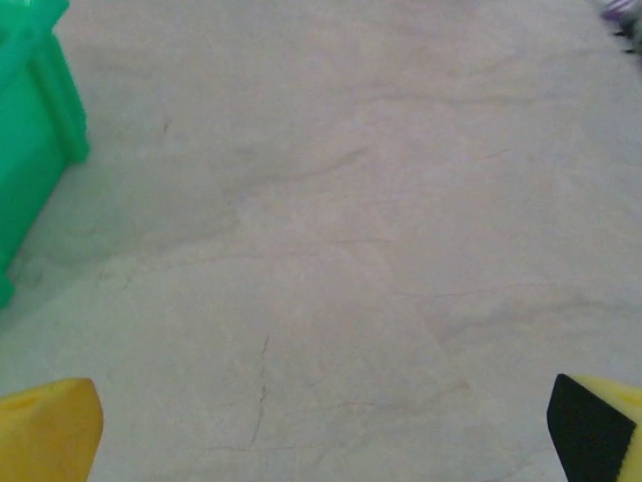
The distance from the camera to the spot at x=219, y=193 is two hundred fifty-five millimetres.
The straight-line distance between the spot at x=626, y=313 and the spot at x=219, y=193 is two hundred twenty-seven millimetres.
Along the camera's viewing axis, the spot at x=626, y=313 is two hundred forty millimetres out.
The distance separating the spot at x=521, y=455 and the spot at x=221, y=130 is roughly two hundred thirty-five millimetres.
